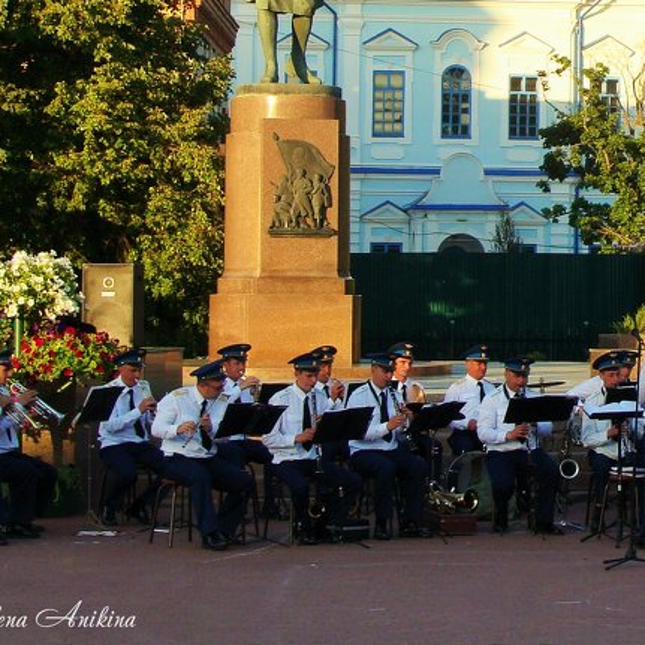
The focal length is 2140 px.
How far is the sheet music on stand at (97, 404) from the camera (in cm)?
1632.8
